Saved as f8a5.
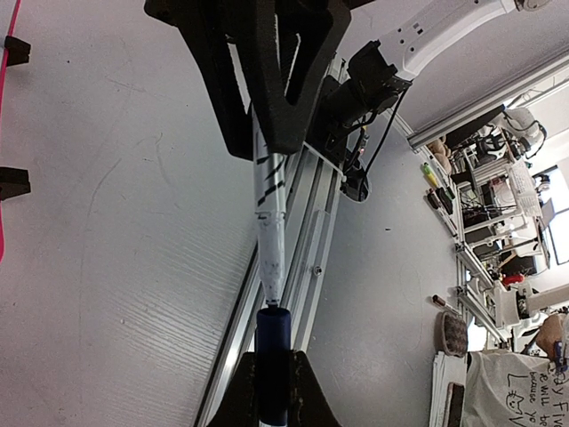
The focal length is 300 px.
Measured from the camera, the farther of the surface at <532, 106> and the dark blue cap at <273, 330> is the surface at <532, 106>.
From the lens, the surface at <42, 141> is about 21.9 cm away.
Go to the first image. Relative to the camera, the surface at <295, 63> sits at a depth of 10.6 cm.
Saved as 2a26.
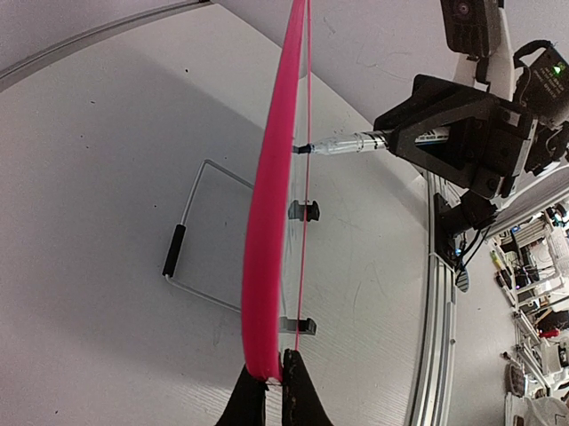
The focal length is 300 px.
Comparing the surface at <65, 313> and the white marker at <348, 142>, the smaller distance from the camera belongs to the white marker at <348, 142>.
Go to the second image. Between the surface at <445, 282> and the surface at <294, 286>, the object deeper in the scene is the surface at <445, 282>.
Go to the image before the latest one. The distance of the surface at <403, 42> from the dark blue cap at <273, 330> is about 39.0 cm.
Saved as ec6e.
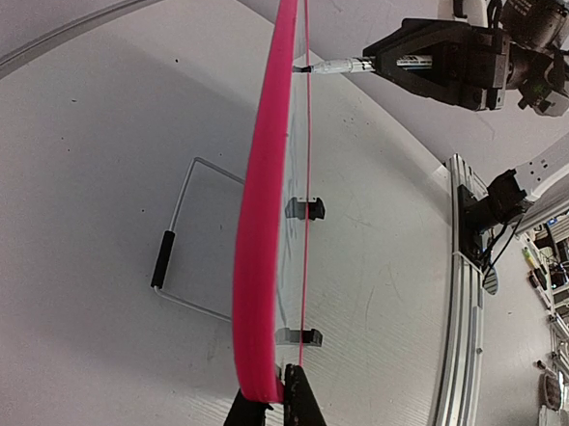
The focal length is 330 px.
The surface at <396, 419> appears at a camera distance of 33.1 cm.
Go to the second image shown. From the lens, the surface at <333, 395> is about 30.6 cm away.
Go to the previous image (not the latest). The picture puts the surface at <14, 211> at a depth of 21.2 cm.
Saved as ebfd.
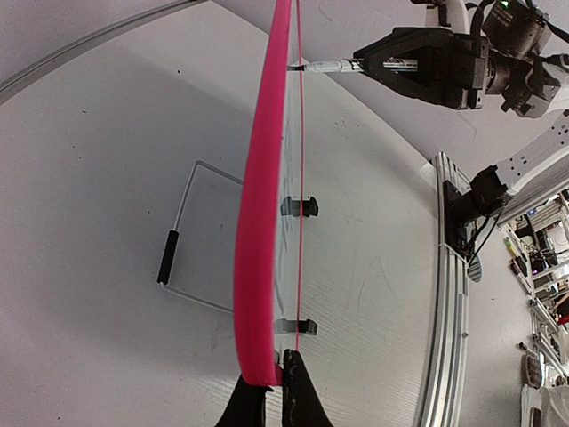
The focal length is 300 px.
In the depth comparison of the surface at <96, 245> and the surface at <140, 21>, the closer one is the surface at <96, 245>.
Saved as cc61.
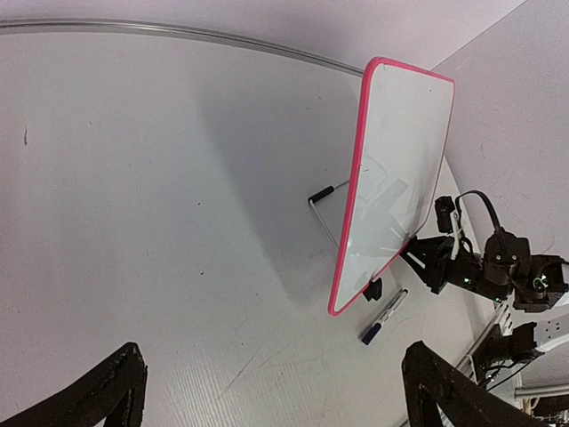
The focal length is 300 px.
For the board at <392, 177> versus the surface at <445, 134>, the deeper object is the surface at <445, 134>.
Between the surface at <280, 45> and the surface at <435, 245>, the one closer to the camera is the surface at <435, 245>.
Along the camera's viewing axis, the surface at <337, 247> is 43.6 cm out.
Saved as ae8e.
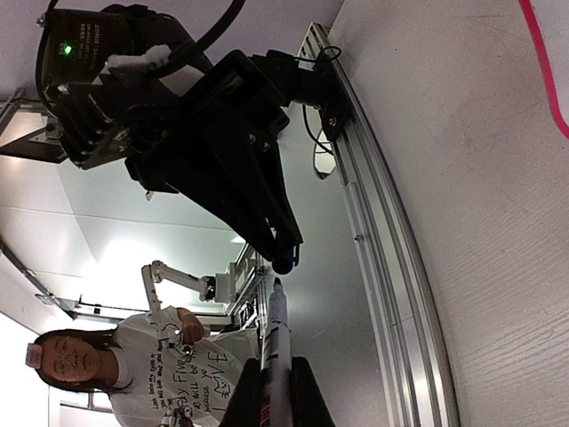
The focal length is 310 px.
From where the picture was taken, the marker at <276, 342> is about 10.1 cm away.
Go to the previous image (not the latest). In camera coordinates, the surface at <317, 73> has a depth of 58.8 cm.
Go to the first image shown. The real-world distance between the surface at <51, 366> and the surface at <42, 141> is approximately 19.7 cm.
